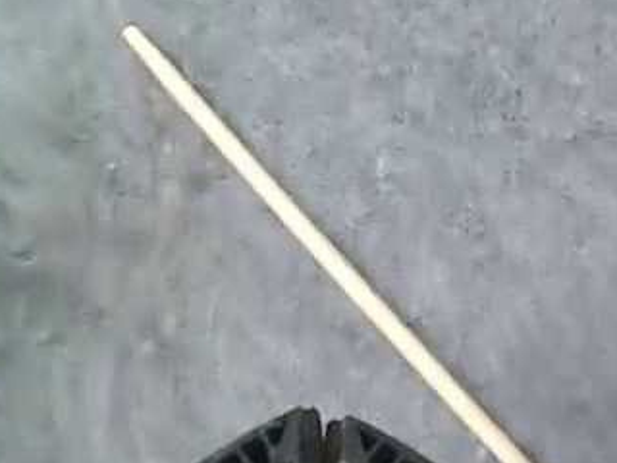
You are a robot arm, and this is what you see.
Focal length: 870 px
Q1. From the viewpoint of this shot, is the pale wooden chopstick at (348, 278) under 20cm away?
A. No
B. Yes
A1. A. No

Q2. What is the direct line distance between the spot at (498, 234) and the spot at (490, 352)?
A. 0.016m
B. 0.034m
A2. B. 0.034m

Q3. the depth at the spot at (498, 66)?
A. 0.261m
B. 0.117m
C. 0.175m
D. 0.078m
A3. A. 0.261m

